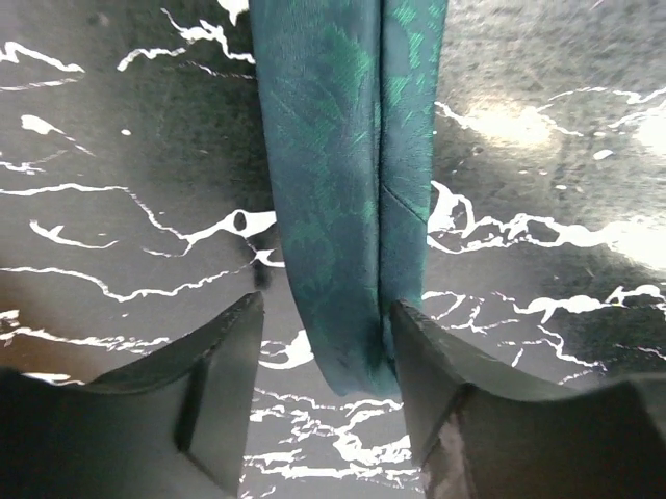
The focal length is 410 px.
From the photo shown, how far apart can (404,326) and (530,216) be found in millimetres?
64

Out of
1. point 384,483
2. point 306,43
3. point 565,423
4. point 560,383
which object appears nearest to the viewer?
point 565,423

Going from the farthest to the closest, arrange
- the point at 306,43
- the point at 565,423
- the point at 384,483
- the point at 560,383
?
the point at 384,483, the point at 560,383, the point at 306,43, the point at 565,423

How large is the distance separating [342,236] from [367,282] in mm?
19

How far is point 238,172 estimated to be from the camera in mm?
130

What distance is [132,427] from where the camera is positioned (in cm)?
5.6

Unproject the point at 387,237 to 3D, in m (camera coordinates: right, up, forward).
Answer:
(0.017, 0.005, 0.128)

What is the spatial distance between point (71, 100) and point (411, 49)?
97 mm

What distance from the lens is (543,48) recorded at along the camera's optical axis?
0.11 m

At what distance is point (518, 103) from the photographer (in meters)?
0.12

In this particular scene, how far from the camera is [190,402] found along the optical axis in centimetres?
7.4

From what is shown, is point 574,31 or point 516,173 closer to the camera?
point 574,31

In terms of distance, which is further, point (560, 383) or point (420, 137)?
point (560, 383)

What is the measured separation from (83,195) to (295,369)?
0.353 ft

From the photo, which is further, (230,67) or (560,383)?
(560,383)

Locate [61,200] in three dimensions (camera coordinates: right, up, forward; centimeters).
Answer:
(-9.0, 1.8, 13.3)

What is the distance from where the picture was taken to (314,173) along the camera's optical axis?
0.372ft

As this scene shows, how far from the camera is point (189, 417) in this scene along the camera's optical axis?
2.89 inches

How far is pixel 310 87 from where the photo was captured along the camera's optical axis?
0.10 meters

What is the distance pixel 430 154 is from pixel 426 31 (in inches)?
1.25

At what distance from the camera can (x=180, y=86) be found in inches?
4.53

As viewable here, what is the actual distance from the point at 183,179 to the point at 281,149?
0.130 feet

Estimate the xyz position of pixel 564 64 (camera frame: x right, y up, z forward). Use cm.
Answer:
(6.6, 5.4, 11.5)
